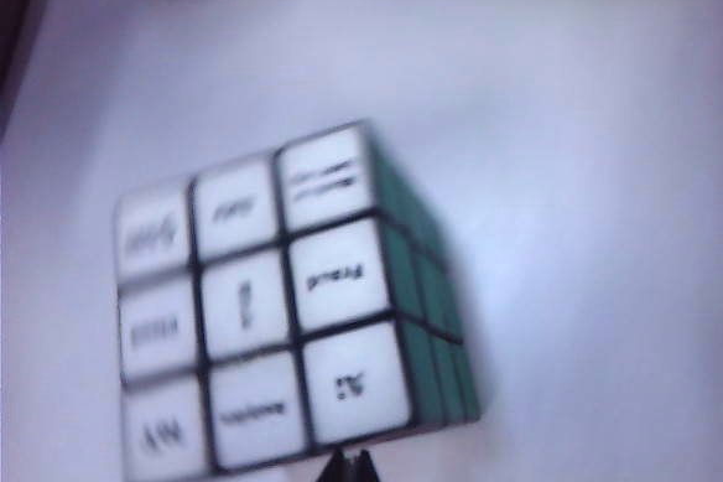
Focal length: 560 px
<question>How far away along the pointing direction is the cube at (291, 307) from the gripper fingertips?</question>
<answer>Around 2.0 centimeters.</answer>
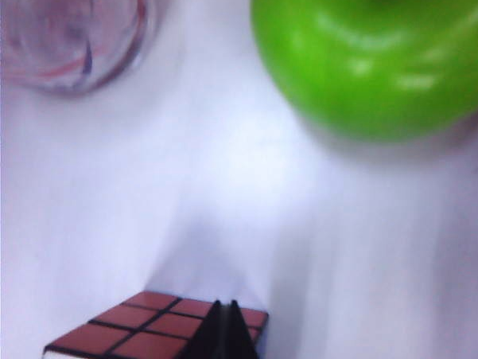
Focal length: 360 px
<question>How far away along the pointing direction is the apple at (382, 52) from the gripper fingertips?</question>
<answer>Around 2.7 centimeters.</answer>
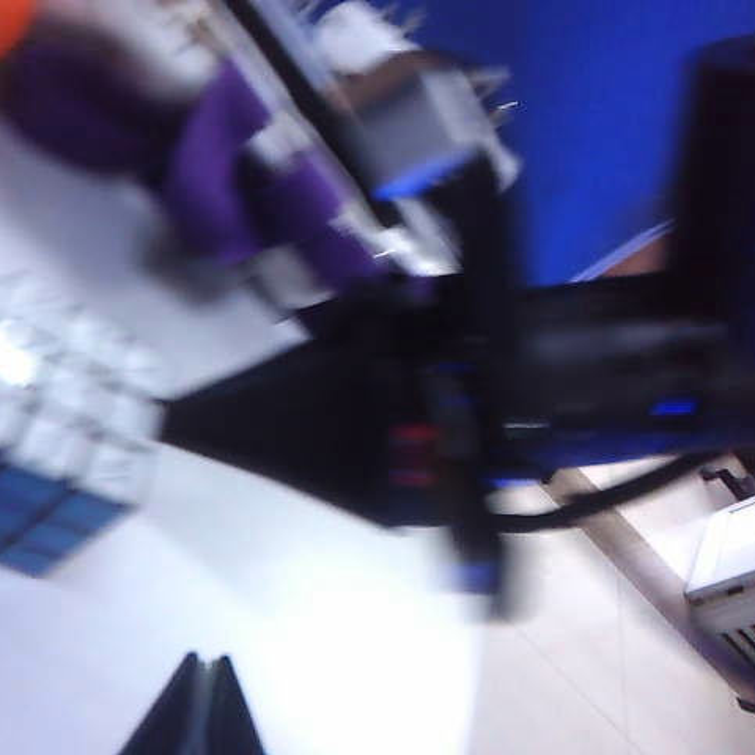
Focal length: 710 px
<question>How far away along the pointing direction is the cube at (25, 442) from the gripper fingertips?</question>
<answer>Around 8.6 centimeters.</answer>
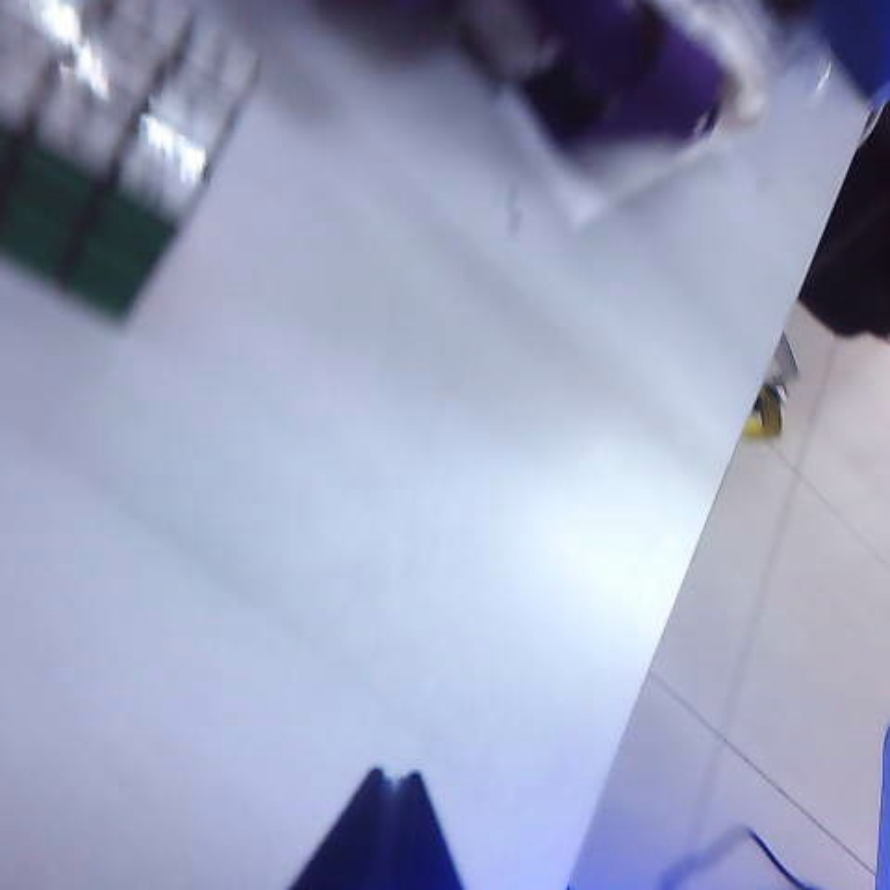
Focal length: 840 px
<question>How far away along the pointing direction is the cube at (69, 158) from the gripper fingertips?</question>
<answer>Around 13.0 centimeters.</answer>
